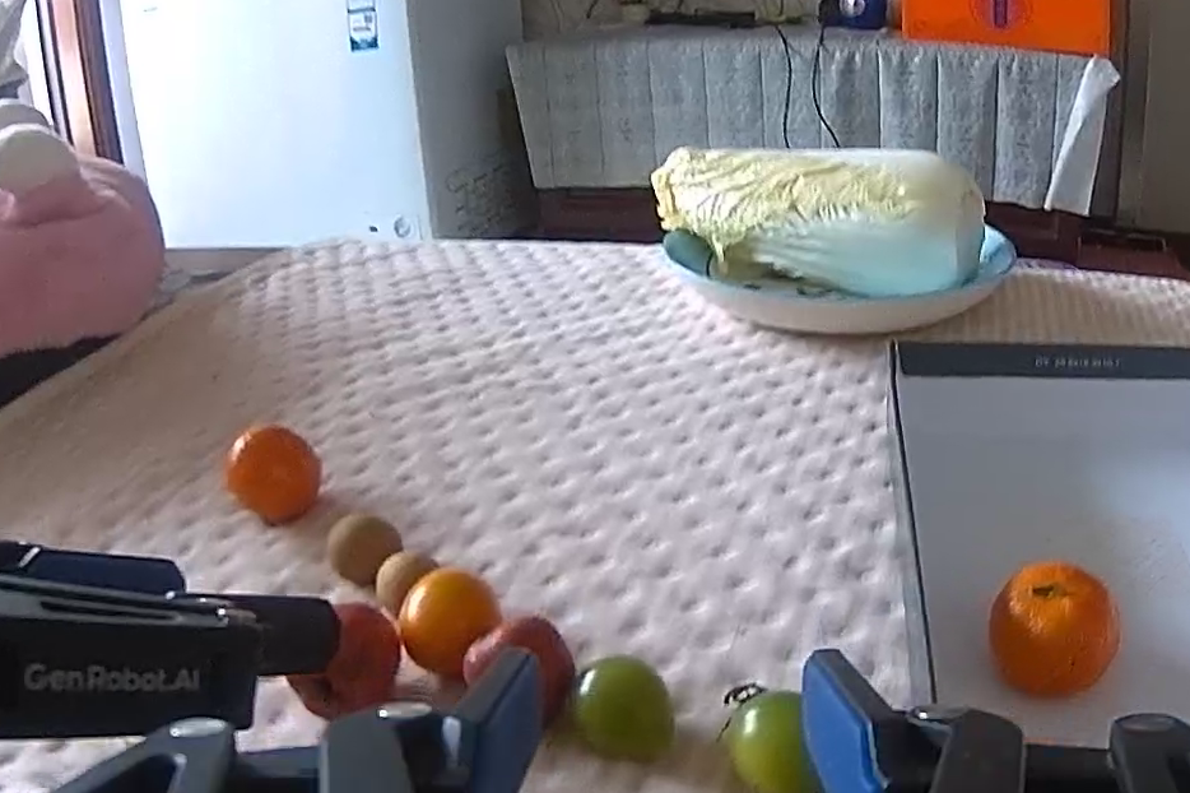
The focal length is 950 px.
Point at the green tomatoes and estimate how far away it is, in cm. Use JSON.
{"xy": [626, 705], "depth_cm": 23.8}
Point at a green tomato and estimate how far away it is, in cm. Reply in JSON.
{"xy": [775, 743], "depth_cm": 22.0}
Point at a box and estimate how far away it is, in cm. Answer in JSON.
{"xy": [1142, 473], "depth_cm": 34.8}
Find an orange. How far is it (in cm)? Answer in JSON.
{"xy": [1055, 629], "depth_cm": 23.5}
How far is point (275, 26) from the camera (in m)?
1.742
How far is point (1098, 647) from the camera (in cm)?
23.4
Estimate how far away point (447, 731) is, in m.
0.092
